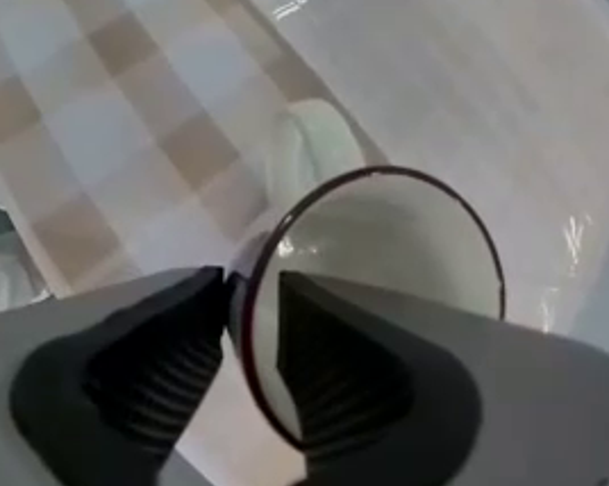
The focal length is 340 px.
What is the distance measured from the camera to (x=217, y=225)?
0.162 metres

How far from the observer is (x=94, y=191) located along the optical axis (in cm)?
14.3

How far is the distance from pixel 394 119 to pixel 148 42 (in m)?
0.148

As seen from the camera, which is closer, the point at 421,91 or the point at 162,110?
the point at 162,110

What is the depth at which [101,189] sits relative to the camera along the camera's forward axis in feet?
0.473

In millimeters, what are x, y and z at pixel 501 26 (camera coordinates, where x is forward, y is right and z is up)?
(228, 170, 160)

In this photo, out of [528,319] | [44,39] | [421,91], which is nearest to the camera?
[44,39]

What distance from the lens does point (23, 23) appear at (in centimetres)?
12.1

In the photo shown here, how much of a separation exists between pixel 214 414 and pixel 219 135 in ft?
0.438

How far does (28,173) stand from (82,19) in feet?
0.294

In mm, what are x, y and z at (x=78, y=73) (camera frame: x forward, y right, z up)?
(135, -115, 78)

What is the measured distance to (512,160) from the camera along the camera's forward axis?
0.224m

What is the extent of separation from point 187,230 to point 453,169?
0.518 ft

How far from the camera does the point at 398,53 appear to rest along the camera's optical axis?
194 millimetres

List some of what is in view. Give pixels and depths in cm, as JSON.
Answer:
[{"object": "checked tablecloth", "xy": [94, 66], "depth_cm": 13.7}]

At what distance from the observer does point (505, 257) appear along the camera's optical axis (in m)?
0.219

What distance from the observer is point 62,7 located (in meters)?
0.127

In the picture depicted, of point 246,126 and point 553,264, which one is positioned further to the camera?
point 553,264
